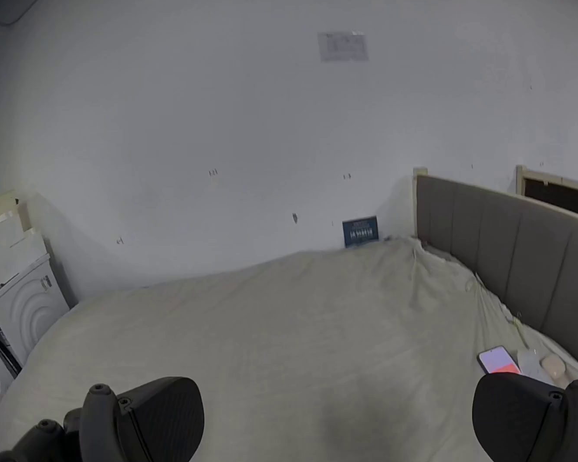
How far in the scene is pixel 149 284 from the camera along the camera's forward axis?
4.148ft

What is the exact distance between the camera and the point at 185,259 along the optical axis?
4.019 ft

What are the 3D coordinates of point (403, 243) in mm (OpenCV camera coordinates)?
(511, 51, 1020)

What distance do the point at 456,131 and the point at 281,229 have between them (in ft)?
3.473

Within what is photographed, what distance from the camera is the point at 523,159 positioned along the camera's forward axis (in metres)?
1.049

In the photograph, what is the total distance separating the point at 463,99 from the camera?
98.4 centimetres

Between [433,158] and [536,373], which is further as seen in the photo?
[433,158]

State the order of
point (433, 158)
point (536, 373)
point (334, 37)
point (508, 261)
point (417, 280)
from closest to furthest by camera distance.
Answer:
point (536, 373) < point (508, 261) < point (417, 280) < point (334, 37) < point (433, 158)

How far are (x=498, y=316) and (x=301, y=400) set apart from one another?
20.65 inches

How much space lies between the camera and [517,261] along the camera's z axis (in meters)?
0.438

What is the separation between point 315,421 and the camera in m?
0.373

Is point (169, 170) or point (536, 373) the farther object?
point (169, 170)

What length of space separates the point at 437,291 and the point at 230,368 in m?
0.628

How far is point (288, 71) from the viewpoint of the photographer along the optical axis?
38.89 inches

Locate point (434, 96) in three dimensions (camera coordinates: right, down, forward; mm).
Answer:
(696, -713, 995)

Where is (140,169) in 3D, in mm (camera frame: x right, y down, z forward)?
(-749, -315, 1098)

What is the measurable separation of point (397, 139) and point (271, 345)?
1050 mm

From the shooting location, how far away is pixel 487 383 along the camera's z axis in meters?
0.058

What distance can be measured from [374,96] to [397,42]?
13.52 inches

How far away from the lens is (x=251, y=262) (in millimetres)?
1234

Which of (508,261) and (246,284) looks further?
(246,284)

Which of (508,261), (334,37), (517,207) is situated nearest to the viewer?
(517,207)

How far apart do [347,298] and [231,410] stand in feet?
1.549
